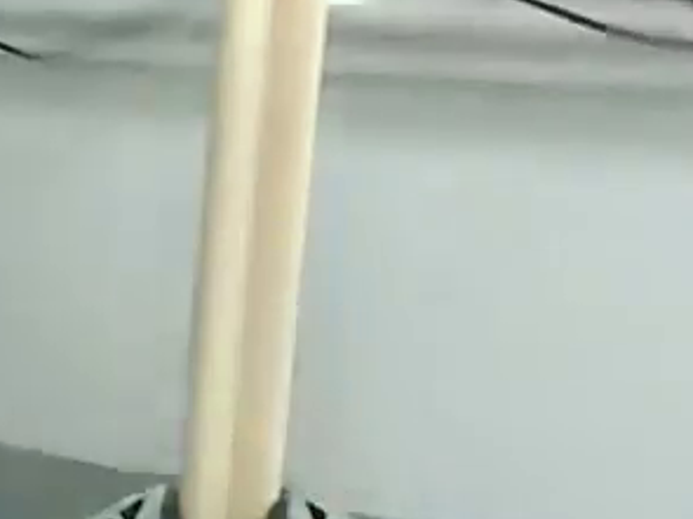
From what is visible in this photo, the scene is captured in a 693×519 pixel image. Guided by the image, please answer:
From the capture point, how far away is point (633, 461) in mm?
480

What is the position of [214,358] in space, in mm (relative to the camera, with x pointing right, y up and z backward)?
(-15, -12, -122)

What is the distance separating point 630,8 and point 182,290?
9.71 inches

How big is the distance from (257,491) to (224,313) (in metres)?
0.02

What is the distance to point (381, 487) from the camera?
0.53 meters

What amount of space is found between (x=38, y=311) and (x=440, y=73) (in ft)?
0.83

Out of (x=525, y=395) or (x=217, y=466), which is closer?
(x=217, y=466)

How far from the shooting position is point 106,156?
0.47 meters

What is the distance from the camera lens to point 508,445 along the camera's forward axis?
49.5 cm

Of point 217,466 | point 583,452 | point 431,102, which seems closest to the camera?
point 217,466

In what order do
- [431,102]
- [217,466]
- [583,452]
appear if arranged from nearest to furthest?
[217,466], [431,102], [583,452]

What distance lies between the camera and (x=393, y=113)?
1.373ft

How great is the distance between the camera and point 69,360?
1.795 feet

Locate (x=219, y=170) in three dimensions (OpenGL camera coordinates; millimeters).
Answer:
(-14, 10, -120)

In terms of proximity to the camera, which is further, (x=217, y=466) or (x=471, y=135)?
(x=471, y=135)

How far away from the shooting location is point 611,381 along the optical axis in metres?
0.46

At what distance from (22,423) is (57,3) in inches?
10.79

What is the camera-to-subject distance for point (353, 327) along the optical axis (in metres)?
0.48

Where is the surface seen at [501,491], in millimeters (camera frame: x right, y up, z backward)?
(75, -112, -510)

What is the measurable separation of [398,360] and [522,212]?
0.325 ft

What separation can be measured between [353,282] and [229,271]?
35.1 cm

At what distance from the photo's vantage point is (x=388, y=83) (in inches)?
16.20

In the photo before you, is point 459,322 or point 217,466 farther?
point 459,322
